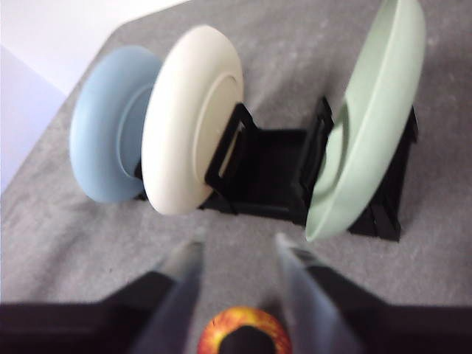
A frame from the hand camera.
(1) Which side of the frame, right or left, holds the blue plate near [103, 147]?
A. left
B. right
Solution: A.
(2) Is the blue plate near [103, 147] most distant from the right or left edge of the photo?
A. right
B. left
Solution: A.
